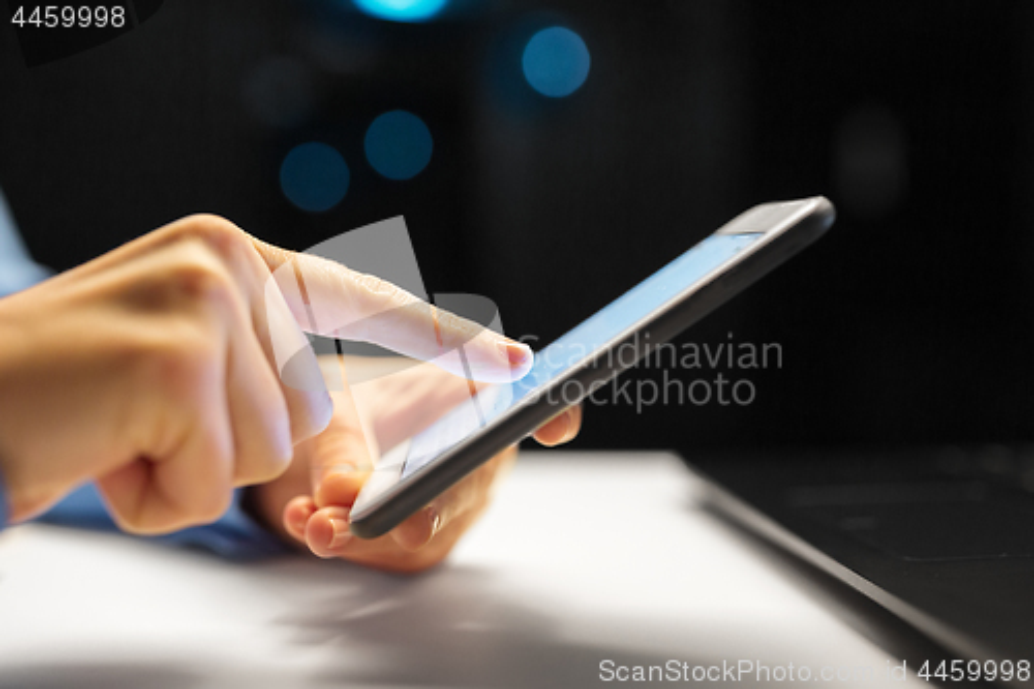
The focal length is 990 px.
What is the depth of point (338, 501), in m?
0.28
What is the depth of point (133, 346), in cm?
20.5
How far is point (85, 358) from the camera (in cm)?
20.3
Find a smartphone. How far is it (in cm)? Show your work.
Pixel: (586, 358)
Edge pixels: (350, 520), (822, 197)
Apparent size = √((822 - 350)² + (520 - 197)²) = 572 px
Actual size ≈ 13.5 cm
Distance from the camera = focal length × actual size / apparent size = 990 × 13.5 / 572 = 23.4 cm
